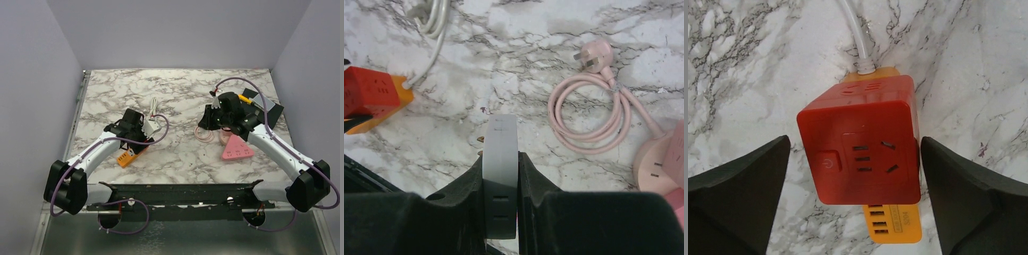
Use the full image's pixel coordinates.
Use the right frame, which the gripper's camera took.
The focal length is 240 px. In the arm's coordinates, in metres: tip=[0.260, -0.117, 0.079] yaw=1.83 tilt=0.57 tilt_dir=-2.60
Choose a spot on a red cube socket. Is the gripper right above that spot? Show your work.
Red cube socket: pixel (864, 151)
Where the gripper would land: (855, 141)
Error right in the picture ≈ 0.010 m
Error up in the picture ≈ 0.008 m (measured parallel to the ground, though from here the point appears below the landing spot)
Picture right, in the arm's axes = (cos(yaw), sin(yaw)) = (cos(1.83), sin(1.83)) = (-0.256, 0.967)
Picture up, in the arm's axes = (-sin(yaw), cos(yaw)) = (-0.967, -0.256)
Move = error right × picture right + error up × picture up = 0.010 × (-0.256, 0.967) + 0.008 × (-0.967, -0.256) = (-0.010, 0.008) m
Goal = tip + move = (0.260, -0.117) + (-0.010, 0.008) = (0.250, -0.109) m
Distance to move = √((-0.010)² + 0.008²) = 0.013 m
Lined up (within 0.02 m)? 0.013 < 0.02, so yes
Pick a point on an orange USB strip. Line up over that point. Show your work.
Orange USB strip: pixel (895, 224)
Where the gripper would land: (855, 141)
Error right in the picture ≈ 0.027 m
Error up in the picture ≈ -0.099 m
Picture right, in the arm's axes = (cos(yaw), sin(yaw)) = (cos(1.83), sin(1.83)) = (-0.256, 0.967)
Picture up, in the arm's axes = (-sin(yaw), cos(yaw)) = (-0.967, -0.256)
Move = error right × picture right + error up × picture up = 0.027 × (-0.256, 0.967) + (-0.099) × (-0.967, -0.256) = (0.089, 0.051) m
Goal = tip + move = (0.260, -0.117) + (0.089, 0.051) = (0.349, -0.066) m
Distance to move = √(0.089² + 0.051²) = 0.103 m
Lined up to begin with (within 0.02 m)? 0.103 ≥ 0.02, so no
